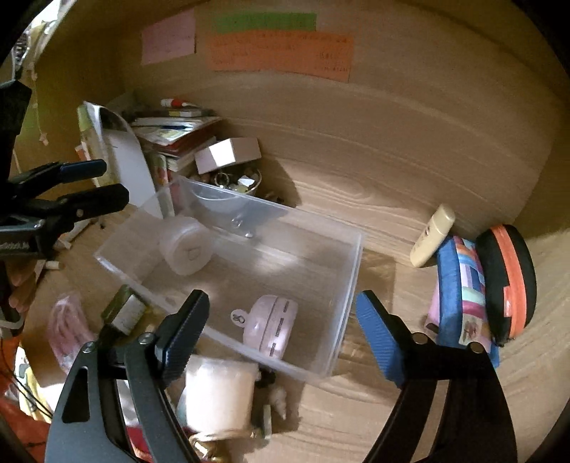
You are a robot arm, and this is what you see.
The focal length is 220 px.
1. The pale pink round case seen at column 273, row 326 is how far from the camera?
0.163 m
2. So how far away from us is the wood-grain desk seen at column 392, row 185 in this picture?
0.285 m
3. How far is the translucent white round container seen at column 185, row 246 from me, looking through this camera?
0.220 m
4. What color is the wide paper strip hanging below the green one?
The wide paper strip is orange.
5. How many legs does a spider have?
A spider has eight legs.
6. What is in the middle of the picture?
It is a clear plastic bin with a couple of small objects inside.
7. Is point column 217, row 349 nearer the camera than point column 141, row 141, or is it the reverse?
point column 217, row 349
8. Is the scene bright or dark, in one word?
Bright
